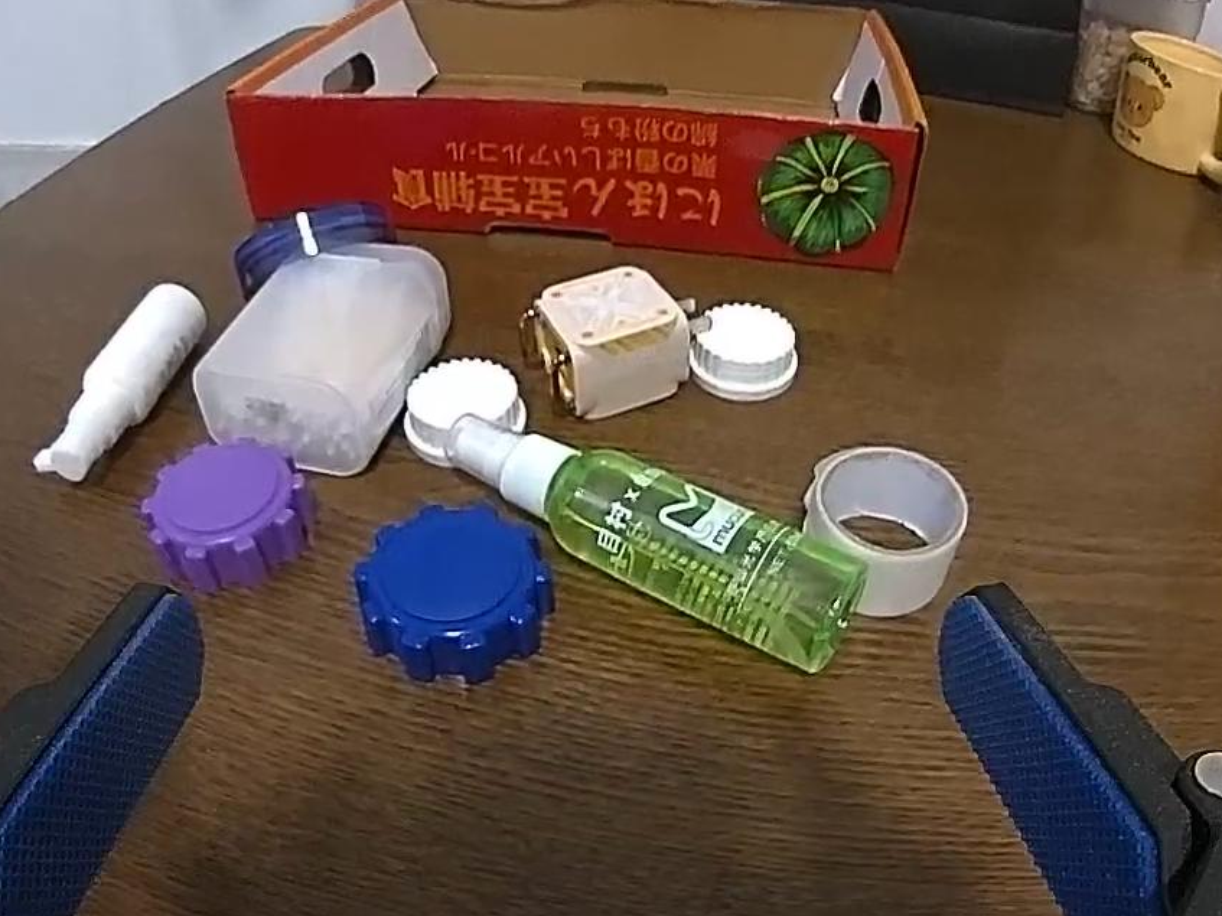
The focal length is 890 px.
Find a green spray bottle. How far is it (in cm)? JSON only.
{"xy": [742, 571], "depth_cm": 21.1}
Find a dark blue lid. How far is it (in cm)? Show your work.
Position in the image: (453, 590)
Edges: (359, 599), (552, 588)
Size in the image = √((552 - 359)² + (599 - 588)²) = 193 px
True size ≈ 5.1 cm
Depth = focal length × true size / size in the image = 890 × 5.1 / 193 = 23.5 cm
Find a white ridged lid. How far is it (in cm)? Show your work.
Position in the image: (742, 344)
Edges: (690, 352), (797, 352)
Size in the image = 797 - 690 = 107 px
True size ≈ 3.8 cm
Depth = focal length × true size / size in the image = 890 × 3.8 / 107 = 31.6 cm
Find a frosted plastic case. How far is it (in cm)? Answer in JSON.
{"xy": [309, 375], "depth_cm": 26.8}
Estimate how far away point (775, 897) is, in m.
0.163
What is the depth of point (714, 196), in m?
0.380
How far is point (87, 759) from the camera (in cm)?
7.2
